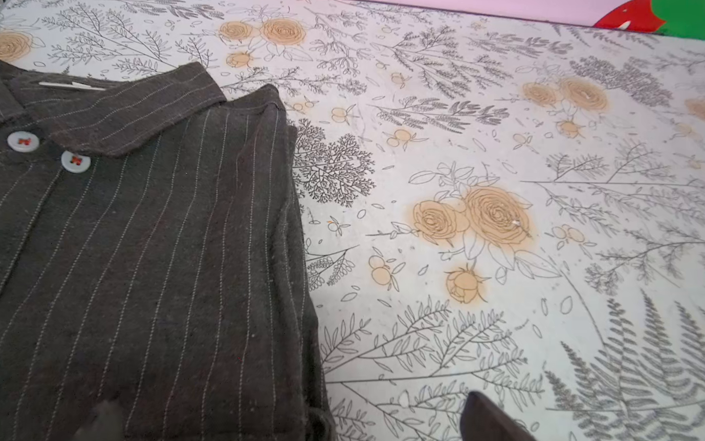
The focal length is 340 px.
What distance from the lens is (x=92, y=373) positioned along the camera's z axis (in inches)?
3.93

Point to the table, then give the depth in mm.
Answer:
(509, 157), 256 mm

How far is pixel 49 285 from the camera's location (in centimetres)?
10.8

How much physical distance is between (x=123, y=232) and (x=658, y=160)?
1.141ft

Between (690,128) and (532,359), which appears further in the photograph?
(690,128)

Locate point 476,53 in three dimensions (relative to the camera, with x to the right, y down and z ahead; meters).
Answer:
(0.105, -0.137, 0.321)

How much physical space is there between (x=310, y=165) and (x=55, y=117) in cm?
13.5

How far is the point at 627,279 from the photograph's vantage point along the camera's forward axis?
8.65 inches

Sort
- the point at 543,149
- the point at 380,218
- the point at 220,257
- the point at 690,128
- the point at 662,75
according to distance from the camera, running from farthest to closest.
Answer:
the point at 662,75 → the point at 690,128 → the point at 543,149 → the point at 380,218 → the point at 220,257

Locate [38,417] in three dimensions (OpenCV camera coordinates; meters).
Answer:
(-0.096, 0.056, 0.091)

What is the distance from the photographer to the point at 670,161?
28.6 centimetres

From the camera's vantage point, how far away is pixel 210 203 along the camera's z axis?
153mm

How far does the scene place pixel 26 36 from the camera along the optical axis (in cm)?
22.9

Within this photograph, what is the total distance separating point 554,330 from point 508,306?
23 millimetres

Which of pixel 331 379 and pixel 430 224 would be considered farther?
pixel 430 224

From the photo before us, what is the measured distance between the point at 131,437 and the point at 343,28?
1.036 feet

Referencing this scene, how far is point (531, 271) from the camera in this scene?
0.684 ft

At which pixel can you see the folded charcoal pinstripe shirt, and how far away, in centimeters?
(73, 263), 11.5 centimeters

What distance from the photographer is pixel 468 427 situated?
9.8cm
